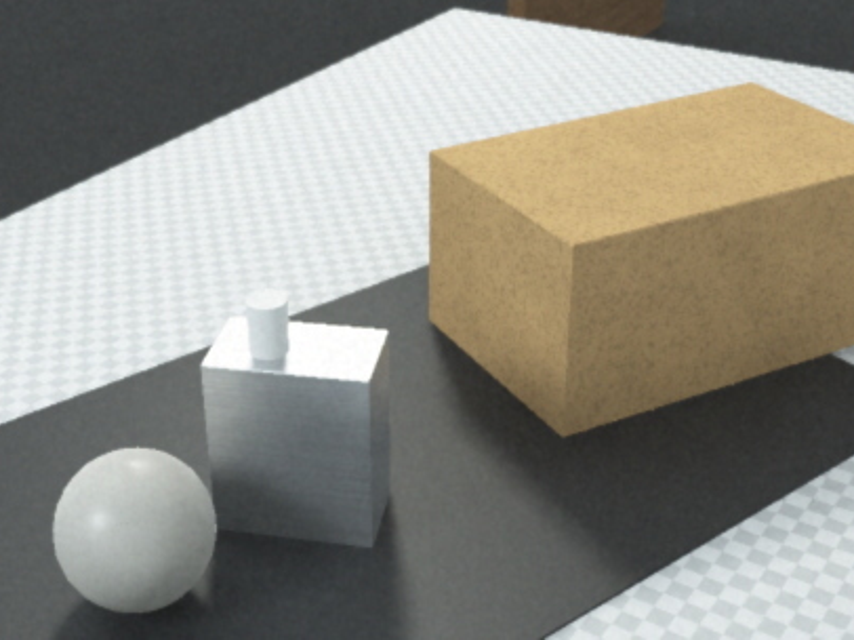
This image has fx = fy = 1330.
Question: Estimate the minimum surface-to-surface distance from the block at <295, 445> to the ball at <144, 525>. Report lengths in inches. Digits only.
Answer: 0.6

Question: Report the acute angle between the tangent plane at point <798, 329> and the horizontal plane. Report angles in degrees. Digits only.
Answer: 90

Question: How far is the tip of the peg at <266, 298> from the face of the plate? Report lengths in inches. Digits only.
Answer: 0.8

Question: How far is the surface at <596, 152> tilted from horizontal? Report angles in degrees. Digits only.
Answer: 0

